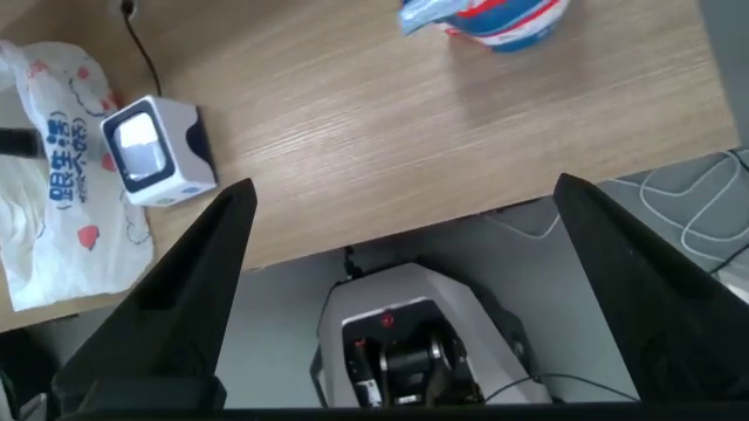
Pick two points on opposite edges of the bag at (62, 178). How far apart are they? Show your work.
True size ~ 32.7 cm
Opposite edges: (38, 44), (84, 294)
Size in the image = sqrt((84 - 38)**2 + (294 - 44)**2) = 254 px
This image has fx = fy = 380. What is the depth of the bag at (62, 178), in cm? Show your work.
Distance = focal length * true size / size in the image = 380 * 32.7 / 254 = 48.9 cm
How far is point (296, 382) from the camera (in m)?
1.295
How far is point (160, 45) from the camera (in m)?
0.494
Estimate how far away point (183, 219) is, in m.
0.490
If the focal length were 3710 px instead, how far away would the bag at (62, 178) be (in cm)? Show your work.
Distance = focal length * true size / size in the image = 3710 * 32.7 / 254 = 477.6 cm
